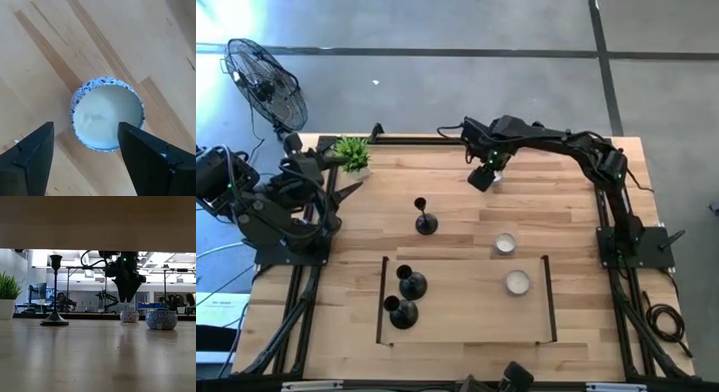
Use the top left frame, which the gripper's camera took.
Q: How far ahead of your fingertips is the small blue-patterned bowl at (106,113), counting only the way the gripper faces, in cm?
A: 3.9 cm
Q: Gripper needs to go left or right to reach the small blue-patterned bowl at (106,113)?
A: right
